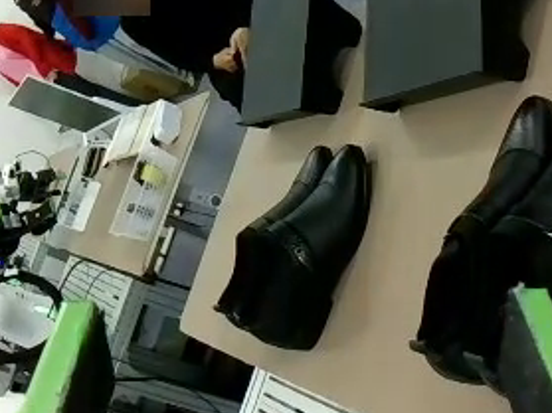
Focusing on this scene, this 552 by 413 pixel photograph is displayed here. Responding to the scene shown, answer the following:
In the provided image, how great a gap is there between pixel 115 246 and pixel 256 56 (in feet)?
4.301

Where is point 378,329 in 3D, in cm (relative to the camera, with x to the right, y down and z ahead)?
(11.2, 13.6, 77.6)

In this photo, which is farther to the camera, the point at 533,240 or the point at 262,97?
the point at 262,97

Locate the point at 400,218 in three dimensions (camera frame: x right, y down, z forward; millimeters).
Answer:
(144, 15, 822)

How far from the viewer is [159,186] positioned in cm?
214.4

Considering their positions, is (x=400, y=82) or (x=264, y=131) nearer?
(x=400, y=82)

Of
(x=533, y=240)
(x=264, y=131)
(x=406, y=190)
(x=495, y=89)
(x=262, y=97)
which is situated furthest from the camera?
(x=264, y=131)

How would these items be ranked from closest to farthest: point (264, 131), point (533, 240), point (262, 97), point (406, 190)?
point (533, 240), point (406, 190), point (262, 97), point (264, 131)

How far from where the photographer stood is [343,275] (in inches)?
34.60

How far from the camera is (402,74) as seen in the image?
79.4cm

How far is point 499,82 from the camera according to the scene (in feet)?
2.453

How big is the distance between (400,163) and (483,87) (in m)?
0.146

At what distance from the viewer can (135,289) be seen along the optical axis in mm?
2102

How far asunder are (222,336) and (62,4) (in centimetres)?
364.3

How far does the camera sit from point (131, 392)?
2.118 m

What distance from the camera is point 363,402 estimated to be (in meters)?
0.750

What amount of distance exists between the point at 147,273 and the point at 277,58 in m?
1.124

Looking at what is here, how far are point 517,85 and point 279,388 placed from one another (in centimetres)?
66.8

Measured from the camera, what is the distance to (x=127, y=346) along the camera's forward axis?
2120 mm

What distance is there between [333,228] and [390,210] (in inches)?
2.92

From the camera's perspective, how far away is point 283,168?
1140 mm

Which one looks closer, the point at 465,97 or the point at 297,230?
the point at 465,97

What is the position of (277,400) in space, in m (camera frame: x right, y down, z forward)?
(0.003, 0.323, 1.163)
